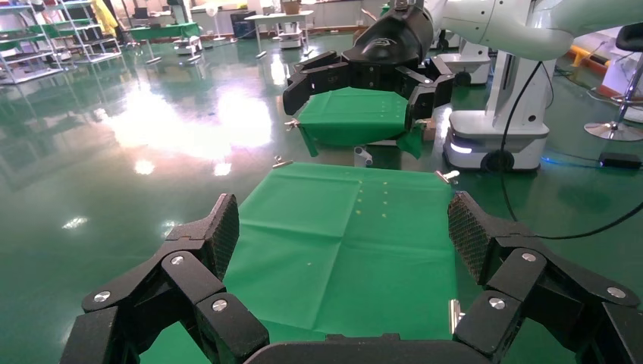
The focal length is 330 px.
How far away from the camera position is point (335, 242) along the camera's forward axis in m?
0.848

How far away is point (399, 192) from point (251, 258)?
0.509 m

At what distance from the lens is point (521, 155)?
2.253 metres

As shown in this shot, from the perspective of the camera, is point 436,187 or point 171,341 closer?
point 171,341

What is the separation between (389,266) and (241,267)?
34.6 cm

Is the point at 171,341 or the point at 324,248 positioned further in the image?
the point at 324,248

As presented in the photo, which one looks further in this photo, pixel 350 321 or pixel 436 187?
pixel 436 187

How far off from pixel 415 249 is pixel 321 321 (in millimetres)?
308

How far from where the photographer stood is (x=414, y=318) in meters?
0.655

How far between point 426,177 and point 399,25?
2.703ft

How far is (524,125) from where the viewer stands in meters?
2.153

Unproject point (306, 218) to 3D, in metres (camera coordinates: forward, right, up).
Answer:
(0.930, -0.044, -0.090)

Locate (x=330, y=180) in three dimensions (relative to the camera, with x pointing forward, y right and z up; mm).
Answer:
(1108, 29, 20)

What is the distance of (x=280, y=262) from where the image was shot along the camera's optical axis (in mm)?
786

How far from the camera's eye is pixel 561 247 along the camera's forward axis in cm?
163.5

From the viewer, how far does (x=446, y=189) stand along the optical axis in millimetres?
1054

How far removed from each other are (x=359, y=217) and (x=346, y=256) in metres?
0.164

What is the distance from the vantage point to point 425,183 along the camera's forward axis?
1091mm

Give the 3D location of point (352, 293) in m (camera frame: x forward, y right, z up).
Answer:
(0.708, 0.066, -0.231)

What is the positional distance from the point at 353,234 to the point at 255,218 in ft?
0.907

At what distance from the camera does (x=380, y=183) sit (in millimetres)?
1093
